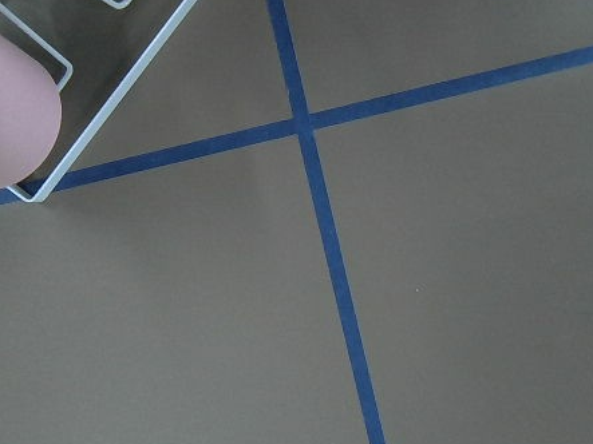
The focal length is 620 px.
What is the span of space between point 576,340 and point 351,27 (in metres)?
0.236

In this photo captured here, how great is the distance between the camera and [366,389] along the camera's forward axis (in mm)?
386

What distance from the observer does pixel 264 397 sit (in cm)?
38.9

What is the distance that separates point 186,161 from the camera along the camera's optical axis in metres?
0.388

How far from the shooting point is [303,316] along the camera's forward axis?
0.387 m

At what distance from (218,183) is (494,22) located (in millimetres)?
193

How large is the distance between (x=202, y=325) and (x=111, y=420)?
0.280 ft

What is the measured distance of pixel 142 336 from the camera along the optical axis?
391 mm

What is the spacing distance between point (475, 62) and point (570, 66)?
0.186ft

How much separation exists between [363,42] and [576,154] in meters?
0.146

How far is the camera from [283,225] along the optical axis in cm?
38.6

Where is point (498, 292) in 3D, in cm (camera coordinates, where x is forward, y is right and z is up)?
(38.2, 12.5, -4.3)

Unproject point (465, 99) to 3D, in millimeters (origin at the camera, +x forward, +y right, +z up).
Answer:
(381, 102, 74)

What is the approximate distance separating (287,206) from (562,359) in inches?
7.69

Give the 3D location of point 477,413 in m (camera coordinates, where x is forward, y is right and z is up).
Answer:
(0.384, 0.113, -0.120)

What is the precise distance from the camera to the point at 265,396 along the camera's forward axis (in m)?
0.389

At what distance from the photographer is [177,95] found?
1.270 feet

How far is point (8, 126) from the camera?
0.957ft
